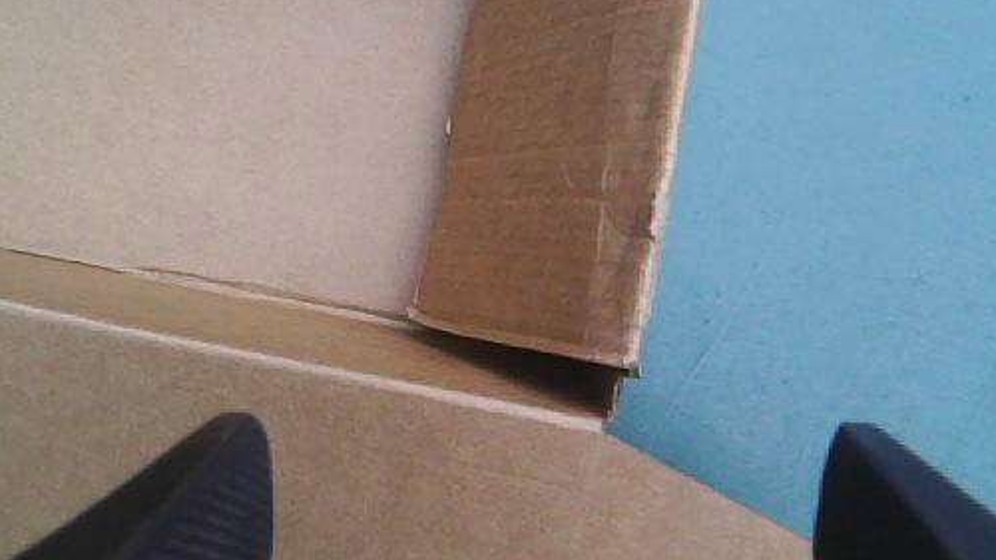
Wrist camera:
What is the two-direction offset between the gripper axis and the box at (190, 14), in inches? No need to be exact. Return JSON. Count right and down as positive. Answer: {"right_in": -5, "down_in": -1}
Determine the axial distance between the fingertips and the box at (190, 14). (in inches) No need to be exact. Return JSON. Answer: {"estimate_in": 9}
